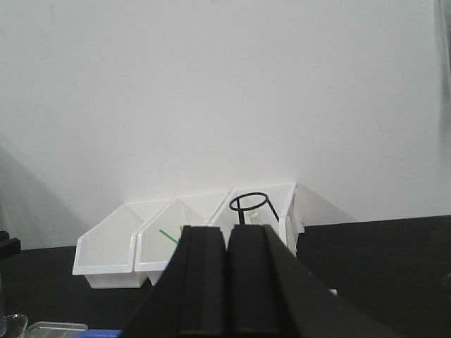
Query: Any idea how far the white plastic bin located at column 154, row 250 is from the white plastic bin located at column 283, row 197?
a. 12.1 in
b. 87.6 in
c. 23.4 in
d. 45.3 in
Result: a
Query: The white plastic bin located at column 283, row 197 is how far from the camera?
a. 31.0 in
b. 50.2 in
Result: a
